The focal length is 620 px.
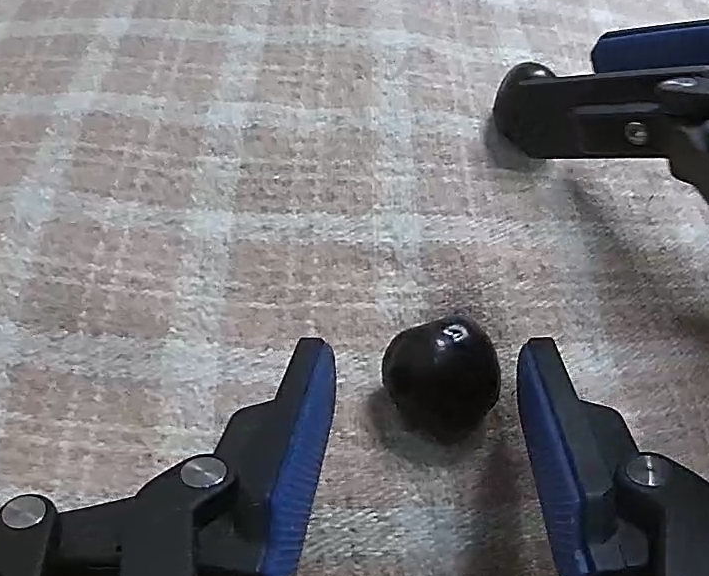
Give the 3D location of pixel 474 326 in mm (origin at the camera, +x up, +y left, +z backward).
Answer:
(-8, -25, -131)

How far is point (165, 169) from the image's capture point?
16.2 cm

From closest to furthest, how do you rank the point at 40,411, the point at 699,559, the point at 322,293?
the point at 699,559
the point at 40,411
the point at 322,293

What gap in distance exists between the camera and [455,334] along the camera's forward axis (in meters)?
0.126

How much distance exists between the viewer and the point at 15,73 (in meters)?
0.172

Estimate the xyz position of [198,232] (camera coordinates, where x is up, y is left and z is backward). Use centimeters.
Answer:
(1.3, 4.0, -15.4)

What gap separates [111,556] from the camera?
2.89 inches

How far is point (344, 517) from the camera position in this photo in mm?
120

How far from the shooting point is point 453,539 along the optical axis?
12.1cm

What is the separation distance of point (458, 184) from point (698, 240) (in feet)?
0.266

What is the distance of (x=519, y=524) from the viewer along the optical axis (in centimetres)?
12.4

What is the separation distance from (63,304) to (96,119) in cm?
6.1

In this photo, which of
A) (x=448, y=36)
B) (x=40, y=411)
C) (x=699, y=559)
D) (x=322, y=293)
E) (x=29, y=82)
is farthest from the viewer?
(x=448, y=36)

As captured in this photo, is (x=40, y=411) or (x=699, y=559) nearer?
(x=699, y=559)

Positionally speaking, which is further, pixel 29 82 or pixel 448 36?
pixel 448 36

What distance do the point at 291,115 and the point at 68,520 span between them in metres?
0.133

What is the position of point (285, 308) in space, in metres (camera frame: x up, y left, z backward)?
(-0.005, 0.017, -0.147)

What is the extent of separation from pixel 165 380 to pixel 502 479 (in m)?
0.076

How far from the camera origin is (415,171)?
0.173 meters

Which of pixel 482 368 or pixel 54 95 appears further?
pixel 54 95

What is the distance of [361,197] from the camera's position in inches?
6.53

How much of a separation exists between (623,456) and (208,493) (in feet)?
0.193

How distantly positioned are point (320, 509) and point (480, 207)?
9.4cm
